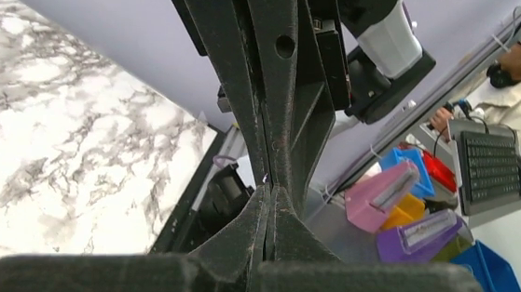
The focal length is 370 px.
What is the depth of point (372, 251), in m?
0.911
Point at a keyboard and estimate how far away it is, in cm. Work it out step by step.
Location: (486, 154)
Edge pixels: (487, 134), (490, 208)
Apparent span = sqrt((490 - 487)**2 + (208 - 134)**2) = 74 px
Actual span ~ 14.5 cm
Distance from the camera = focal length * actual span / apparent span = 370 * 14.5 / 74 = 72.5 cm
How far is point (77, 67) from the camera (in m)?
0.713
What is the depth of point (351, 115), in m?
0.511
